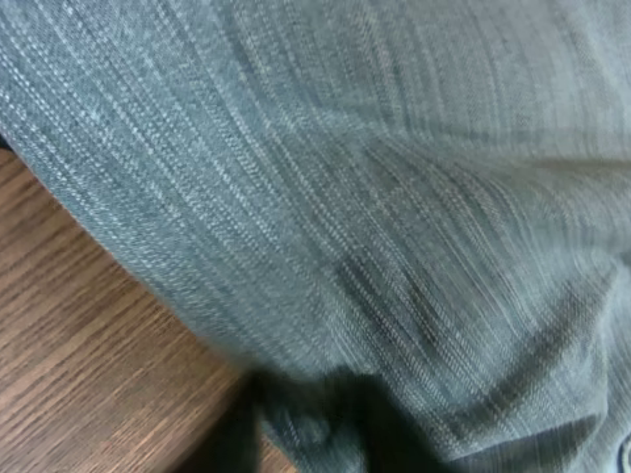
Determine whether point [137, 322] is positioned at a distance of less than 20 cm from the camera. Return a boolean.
True
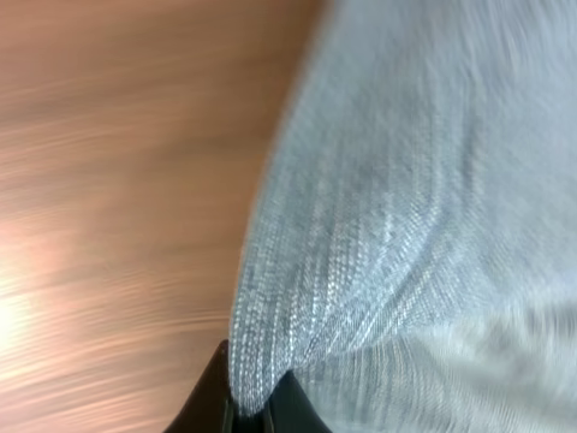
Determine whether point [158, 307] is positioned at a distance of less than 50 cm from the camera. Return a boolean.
True
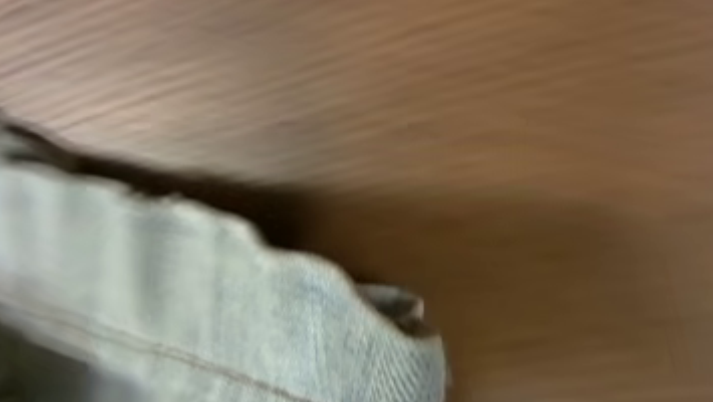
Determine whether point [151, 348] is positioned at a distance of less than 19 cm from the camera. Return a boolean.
True
